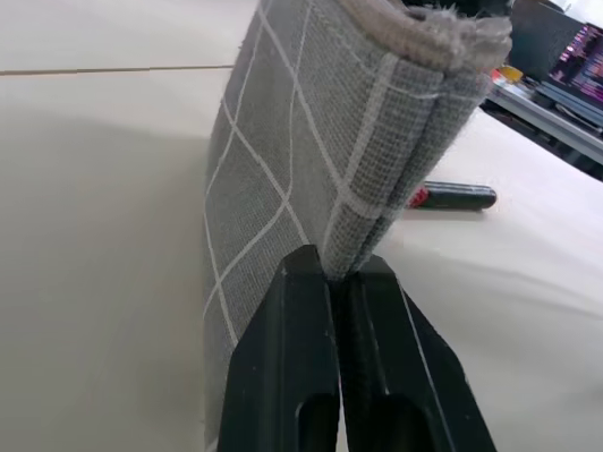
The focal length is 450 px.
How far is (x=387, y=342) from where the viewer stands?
64 mm

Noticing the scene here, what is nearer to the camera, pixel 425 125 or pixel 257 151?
pixel 425 125

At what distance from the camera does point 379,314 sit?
0.221 feet

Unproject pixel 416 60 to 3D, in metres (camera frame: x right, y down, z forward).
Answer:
(0.016, -0.024, 0.064)

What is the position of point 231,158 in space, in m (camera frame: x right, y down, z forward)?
(-0.025, -0.024, 0.159)

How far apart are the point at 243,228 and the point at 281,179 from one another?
0.074 feet

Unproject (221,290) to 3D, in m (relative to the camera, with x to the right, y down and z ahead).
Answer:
(-0.024, 0.020, 0.135)

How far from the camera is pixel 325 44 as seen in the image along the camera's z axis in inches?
3.62

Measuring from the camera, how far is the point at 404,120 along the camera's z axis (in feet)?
0.215

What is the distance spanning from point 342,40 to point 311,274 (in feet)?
0.144

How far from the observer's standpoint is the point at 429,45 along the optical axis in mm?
63

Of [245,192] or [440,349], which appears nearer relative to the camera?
[440,349]

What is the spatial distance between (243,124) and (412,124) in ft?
0.333

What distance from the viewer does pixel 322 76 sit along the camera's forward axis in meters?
0.092

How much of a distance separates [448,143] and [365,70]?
0.058ft

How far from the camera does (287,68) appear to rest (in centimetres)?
12.1

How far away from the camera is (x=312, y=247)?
0.082m

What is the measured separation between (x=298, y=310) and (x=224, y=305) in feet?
0.221

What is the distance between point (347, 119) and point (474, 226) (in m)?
0.325

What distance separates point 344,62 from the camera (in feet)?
0.263

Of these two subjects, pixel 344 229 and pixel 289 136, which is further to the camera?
pixel 289 136
